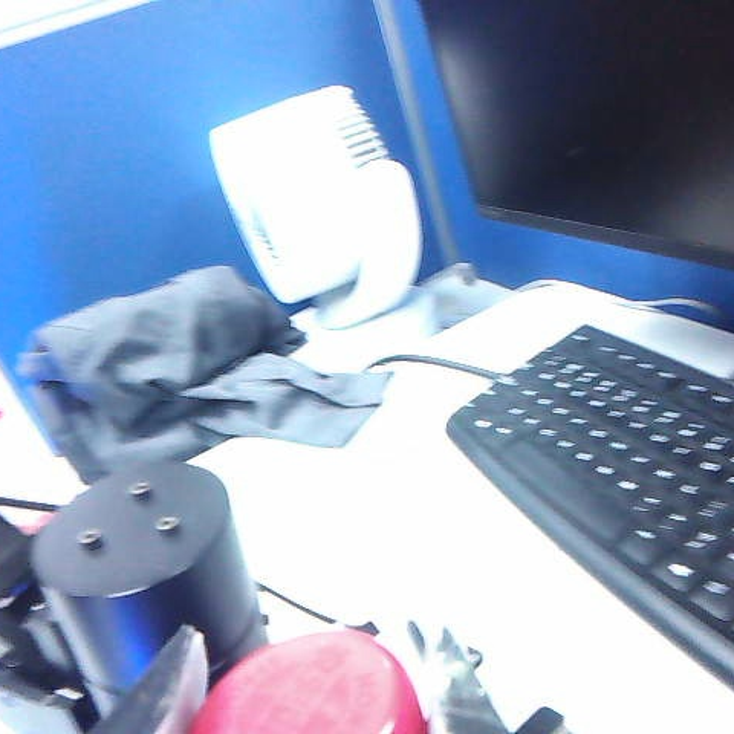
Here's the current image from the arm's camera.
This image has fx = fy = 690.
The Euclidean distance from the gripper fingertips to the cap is 11 millimeters.
